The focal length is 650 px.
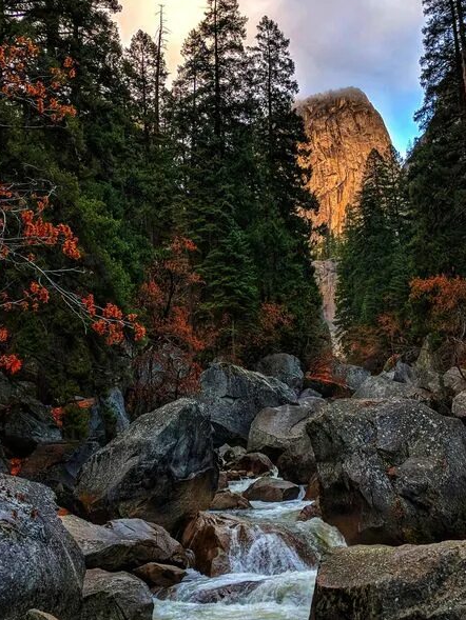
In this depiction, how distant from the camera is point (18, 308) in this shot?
43.1ft

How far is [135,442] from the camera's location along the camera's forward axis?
13.8 meters

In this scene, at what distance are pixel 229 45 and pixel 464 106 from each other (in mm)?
16937

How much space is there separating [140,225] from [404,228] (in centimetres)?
2981

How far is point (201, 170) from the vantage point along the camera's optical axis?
33420mm

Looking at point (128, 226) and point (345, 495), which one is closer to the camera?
point (345, 495)

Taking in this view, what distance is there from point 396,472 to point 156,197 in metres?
20.8

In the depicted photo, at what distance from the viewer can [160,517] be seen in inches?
517

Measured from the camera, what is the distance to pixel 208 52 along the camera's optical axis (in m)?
37.7

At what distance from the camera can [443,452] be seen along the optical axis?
12114 millimetres

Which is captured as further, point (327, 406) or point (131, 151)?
point (131, 151)

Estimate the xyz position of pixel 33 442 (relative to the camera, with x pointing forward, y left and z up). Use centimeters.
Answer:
(1567, 478, -317)

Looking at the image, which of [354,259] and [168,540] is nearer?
[168,540]

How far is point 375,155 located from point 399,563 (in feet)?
190

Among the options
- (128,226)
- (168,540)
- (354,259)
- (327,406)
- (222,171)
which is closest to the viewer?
(168,540)

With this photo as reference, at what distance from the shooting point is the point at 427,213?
27778 mm

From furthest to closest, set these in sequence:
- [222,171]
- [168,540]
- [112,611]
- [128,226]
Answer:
[222,171]
[128,226]
[168,540]
[112,611]

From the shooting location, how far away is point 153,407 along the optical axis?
75.6 ft

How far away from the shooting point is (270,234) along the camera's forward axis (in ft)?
117

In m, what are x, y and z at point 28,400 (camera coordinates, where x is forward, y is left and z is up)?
(16.67, 5.20, -2.30)

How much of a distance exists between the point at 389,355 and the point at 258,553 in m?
36.5

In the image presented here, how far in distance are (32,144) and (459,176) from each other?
61.2 ft

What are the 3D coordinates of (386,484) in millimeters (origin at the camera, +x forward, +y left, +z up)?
(11902, -2777, -3161)
